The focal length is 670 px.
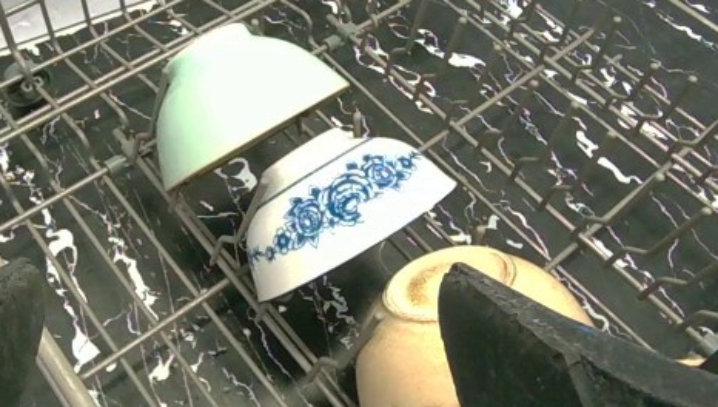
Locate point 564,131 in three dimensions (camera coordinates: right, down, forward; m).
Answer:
(0.153, -0.055, 0.536)

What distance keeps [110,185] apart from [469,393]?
33.1cm

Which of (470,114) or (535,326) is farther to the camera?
(470,114)

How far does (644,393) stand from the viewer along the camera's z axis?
0.272 ft

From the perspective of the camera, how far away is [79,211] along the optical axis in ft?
1.38

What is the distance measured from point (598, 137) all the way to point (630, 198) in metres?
0.06

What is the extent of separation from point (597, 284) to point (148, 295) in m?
0.29

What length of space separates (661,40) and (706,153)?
12.1cm

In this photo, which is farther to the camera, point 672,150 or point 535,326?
point 672,150

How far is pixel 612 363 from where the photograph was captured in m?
0.10

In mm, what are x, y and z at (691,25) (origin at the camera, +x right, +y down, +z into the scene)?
(286, -156, 631)

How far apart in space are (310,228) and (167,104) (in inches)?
4.46

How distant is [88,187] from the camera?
0.43 m

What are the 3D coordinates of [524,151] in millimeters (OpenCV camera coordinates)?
(120, -38, 519)

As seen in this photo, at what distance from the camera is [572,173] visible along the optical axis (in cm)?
51.6

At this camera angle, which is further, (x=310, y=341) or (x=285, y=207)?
(x=310, y=341)

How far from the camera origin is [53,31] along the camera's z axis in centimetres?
44.5

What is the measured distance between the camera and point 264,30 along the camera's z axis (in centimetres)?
53.9

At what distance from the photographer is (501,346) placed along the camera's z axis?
119 mm

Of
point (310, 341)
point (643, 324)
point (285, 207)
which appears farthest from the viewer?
point (643, 324)

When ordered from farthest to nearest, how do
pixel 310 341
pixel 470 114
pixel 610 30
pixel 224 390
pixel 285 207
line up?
pixel 610 30
pixel 470 114
pixel 310 341
pixel 224 390
pixel 285 207

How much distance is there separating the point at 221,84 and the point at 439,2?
0.32m

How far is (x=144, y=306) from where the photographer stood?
0.39 m
